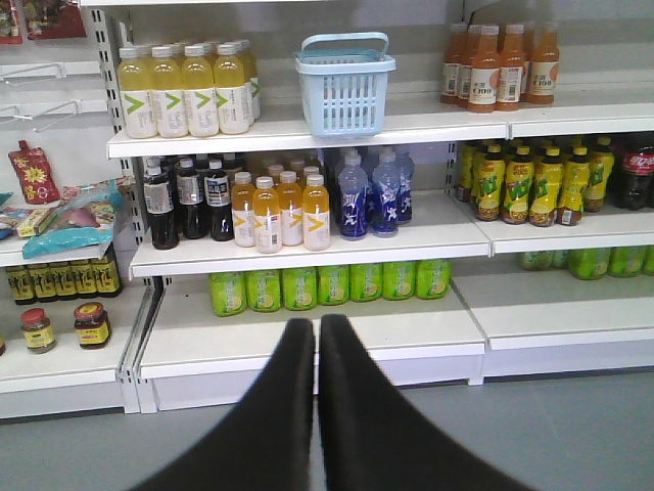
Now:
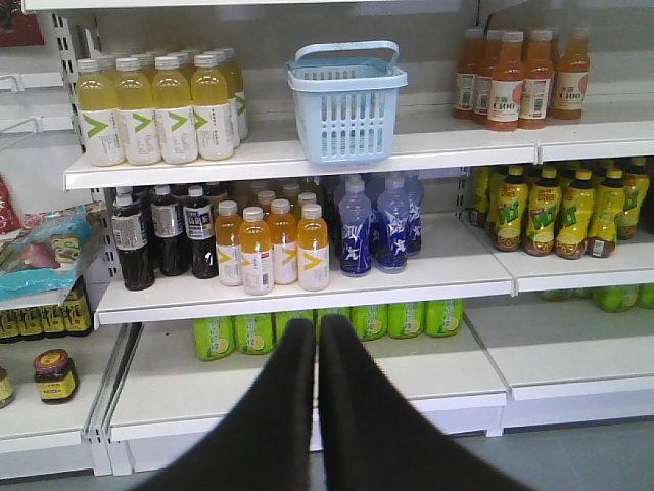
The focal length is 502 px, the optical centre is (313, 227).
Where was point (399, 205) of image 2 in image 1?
[390, 176]
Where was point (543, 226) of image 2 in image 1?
[518, 197]
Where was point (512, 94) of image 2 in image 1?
[489, 80]
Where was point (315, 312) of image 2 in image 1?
[317, 271]
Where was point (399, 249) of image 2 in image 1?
[391, 215]
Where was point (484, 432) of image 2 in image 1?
[467, 380]
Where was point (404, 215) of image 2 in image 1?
[395, 186]
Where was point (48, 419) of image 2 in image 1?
[86, 361]
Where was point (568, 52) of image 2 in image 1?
[541, 45]
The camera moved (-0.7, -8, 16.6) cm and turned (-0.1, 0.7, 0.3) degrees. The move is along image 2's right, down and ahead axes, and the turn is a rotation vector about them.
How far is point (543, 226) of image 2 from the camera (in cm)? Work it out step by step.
Same point in image 1: (518, 197)
Lens distortion: small
Without the rotation = (518, 197) rotated by (0.1, -0.7, -0.3) degrees = (511, 195)
Parallax in x = 511 − 543 = -32 px
Pixels from centre = 511 − 313 = 198 px
Depth = (focal length × move right − pixels from centre × move ahead) / parallax = (502 × (-0.7) − 198 × 16.6) / (-32) = (-351.4 − 3286.8) / (-32) = -3638.2 / (-32) = 113.7 cm
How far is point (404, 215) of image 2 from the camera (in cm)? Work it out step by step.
Same point in image 1: (395, 186)
Lens distortion: small
Without the rotation = (395, 186) rotated by (0.1, -0.7, -0.3) degrees = (389, 185)
Parallax in y = 185 − 215 = -30 px
Pixels from centre = 185 − 227 = -42 px
Depth = (focal length × move down − pixels from centre × move ahead) / parallax = (502 × (-8) − (-42) × 16.6) / (-30) = (-4016 − (-697.2)) / (-30) = -3318.8 / (-30) = 110.6 cm
